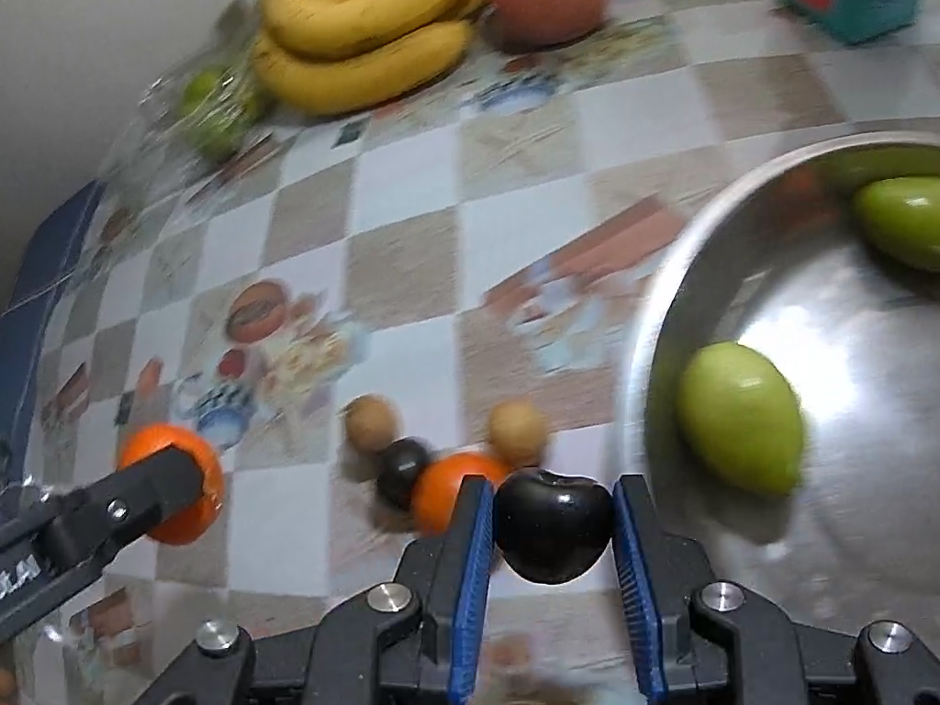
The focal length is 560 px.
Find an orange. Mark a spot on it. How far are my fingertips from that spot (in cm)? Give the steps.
Where the fingertips would meet: pixel (550, 503), depth: about 12.9 cm
Orange: pixel (434, 497), depth: about 18.3 cm
Forward = object depth - fingertip depth = 18.3 - 12.9 = 5.4 cm
Right of the fingertips: about -3.9 cm
Down from the fingertips: about 1.4 cm
Total distance = sqrt(forward^2 + right^2 + down^2) = sqrt(5.4^2 + (-3.9)^2 + 1.4^2) = 6.8 cm
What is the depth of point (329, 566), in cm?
21.7
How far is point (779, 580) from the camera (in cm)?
16.7
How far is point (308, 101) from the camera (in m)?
0.331
